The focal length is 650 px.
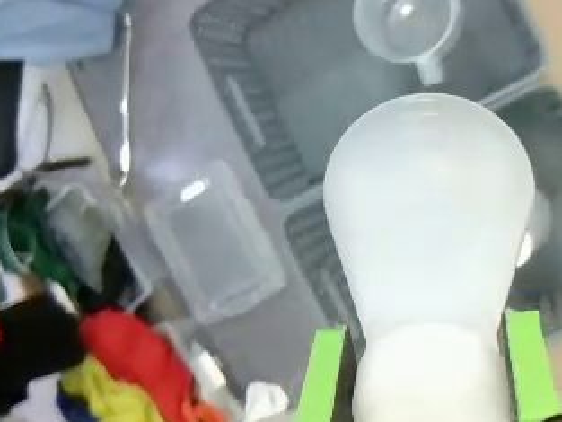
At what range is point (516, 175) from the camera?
0.671ft

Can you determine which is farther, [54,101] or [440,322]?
[54,101]

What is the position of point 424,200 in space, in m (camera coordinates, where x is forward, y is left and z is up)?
(0.186, -0.041, 0.003)

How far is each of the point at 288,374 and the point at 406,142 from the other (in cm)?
164.2

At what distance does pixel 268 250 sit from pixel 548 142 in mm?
1130

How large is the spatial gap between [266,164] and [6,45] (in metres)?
1.056

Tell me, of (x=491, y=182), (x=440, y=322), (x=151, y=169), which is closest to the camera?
(x=440, y=322)

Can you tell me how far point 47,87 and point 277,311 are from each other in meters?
1.028

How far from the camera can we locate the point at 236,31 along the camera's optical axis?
72.8 cm

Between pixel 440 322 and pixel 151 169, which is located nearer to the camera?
pixel 440 322

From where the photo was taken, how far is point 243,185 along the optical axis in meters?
1.732

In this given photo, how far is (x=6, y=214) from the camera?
1864mm

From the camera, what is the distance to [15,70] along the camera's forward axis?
153.9 centimetres

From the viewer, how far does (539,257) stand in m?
0.673

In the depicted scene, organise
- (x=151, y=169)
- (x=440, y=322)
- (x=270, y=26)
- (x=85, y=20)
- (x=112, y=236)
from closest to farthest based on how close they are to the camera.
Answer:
(x=440, y=322) → (x=270, y=26) → (x=85, y=20) → (x=112, y=236) → (x=151, y=169)

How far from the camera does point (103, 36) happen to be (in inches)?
67.82

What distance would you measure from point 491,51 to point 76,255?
1.421 meters

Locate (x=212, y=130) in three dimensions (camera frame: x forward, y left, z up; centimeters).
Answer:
(180.1, 19.2, 22.2)

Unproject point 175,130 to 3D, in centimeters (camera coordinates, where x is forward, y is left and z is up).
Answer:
(184.3, 30.5, 22.7)

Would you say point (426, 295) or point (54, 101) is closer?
point (426, 295)

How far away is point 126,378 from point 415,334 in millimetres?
1711

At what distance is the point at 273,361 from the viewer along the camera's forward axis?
178.8 centimetres

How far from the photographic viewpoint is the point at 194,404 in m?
1.698
